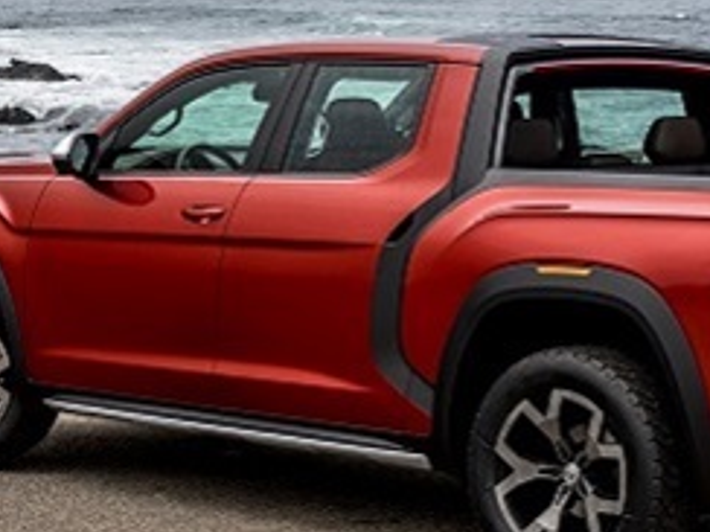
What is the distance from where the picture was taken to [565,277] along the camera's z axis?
341 inches

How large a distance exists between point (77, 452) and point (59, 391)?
3.66 ft

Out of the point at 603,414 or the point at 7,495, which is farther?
the point at 7,495

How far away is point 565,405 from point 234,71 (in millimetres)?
1991

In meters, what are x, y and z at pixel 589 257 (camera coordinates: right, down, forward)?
(0.70, -0.03, 8.62)

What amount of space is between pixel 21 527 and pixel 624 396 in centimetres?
244

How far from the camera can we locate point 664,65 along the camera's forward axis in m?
9.88

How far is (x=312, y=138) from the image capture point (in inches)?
385

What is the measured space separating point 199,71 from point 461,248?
5.02 ft

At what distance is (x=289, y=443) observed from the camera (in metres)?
9.66

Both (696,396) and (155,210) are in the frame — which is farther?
(155,210)

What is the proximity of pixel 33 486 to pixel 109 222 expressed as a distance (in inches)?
44.5

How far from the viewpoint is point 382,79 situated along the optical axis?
31.3 feet

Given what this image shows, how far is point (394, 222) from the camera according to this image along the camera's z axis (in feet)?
30.3

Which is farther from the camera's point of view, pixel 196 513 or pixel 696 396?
pixel 196 513

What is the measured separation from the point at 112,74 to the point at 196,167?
6582cm

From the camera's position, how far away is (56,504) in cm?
1035

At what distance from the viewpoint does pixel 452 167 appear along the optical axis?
919 centimetres

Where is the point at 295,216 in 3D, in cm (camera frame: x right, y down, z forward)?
(-20, -16, 956)

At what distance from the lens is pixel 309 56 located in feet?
32.2

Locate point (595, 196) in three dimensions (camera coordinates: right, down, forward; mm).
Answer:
(719, -209, 8658)
